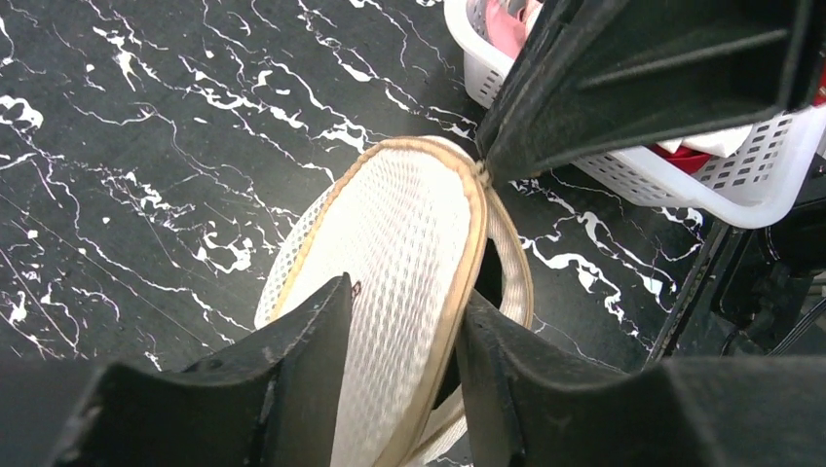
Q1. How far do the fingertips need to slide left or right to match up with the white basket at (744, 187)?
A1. 241 mm right

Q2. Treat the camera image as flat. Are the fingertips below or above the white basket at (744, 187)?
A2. below

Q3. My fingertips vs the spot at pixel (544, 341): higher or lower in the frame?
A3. higher

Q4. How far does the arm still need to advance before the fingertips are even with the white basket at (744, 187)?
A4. 136 mm

